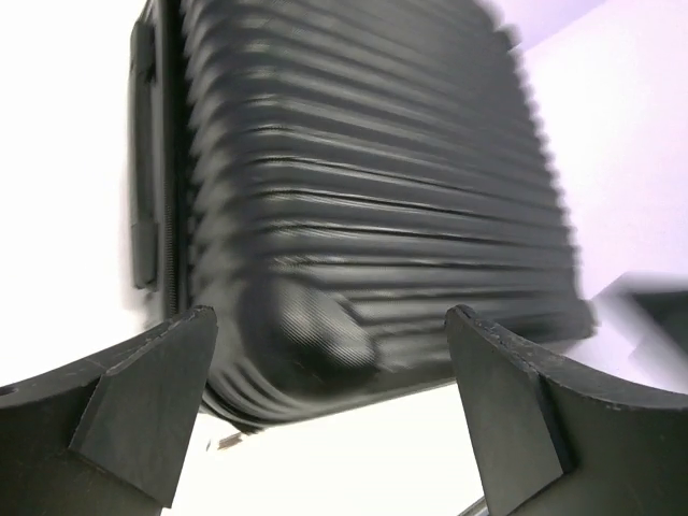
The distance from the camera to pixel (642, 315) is 0.330 m.
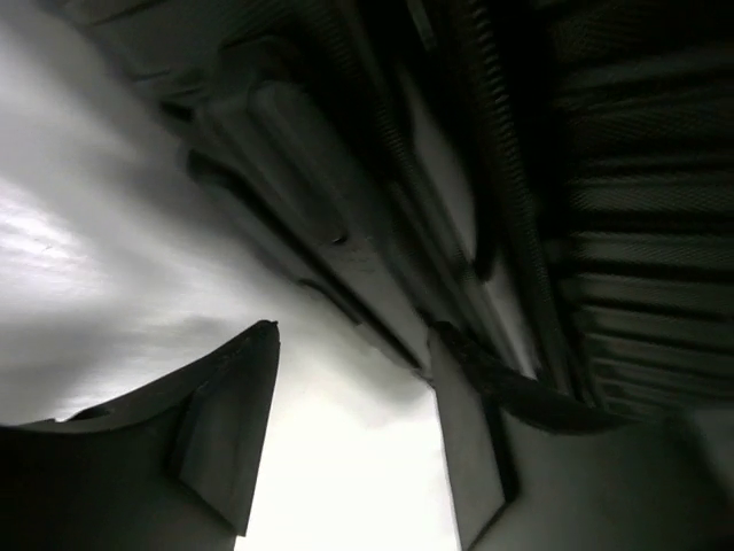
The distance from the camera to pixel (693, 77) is 0.066 m.
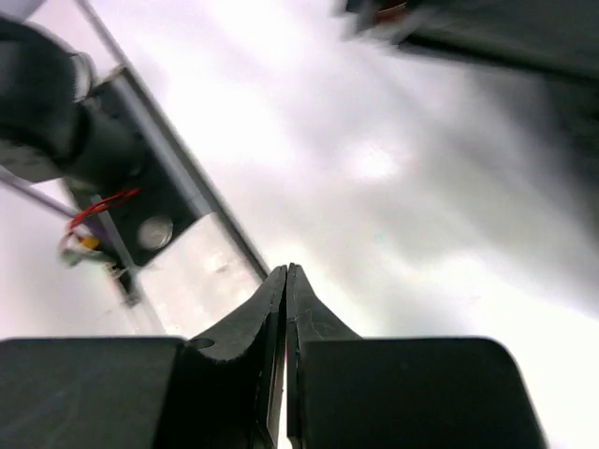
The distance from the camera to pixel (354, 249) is 0.255 m.
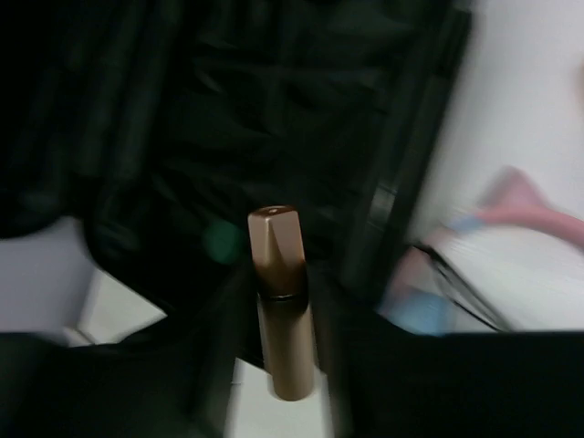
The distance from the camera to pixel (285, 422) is 0.397 m.
